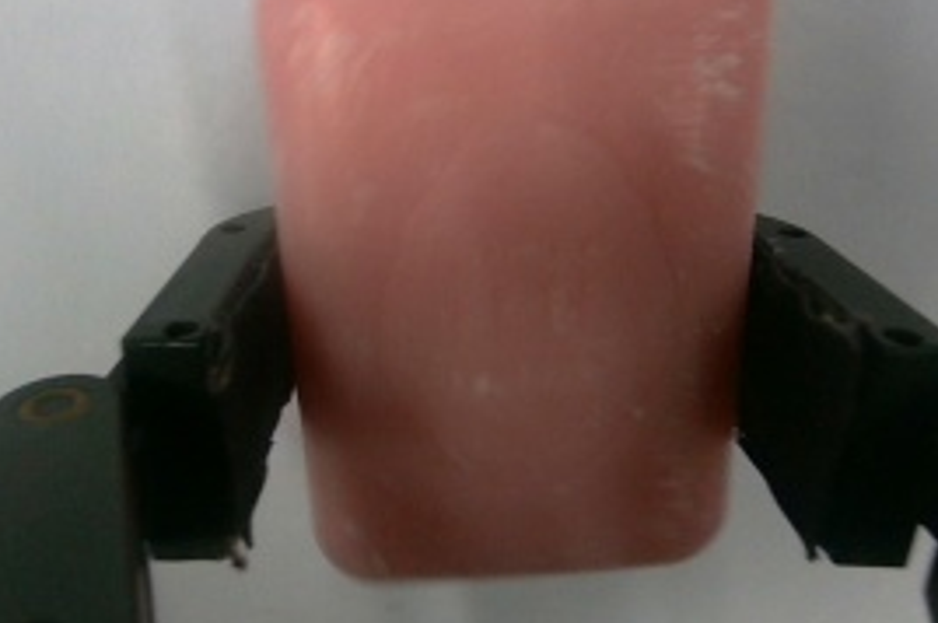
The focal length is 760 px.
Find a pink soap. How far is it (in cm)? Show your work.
Pixel: (509, 246)
Endpoints: (283, 265), (751, 239)
Apparent size = √((751 - 283)² + (265 - 239)²) = 469 px
Real size ≈ 4.8 cm
Distance from the camera = focal length × real size / apparent size = 760 × 4.8 / 469 = 7.8 cm
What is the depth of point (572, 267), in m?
0.075
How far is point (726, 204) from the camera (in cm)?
7.5
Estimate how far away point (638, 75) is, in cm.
7.0
